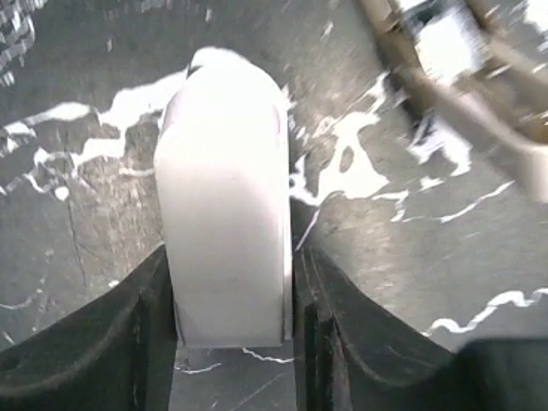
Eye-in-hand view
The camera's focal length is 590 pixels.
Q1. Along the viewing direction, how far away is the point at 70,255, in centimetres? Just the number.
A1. 19.6

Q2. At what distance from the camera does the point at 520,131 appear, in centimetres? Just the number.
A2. 13.2

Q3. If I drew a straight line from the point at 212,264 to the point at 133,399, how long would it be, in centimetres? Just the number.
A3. 2.9

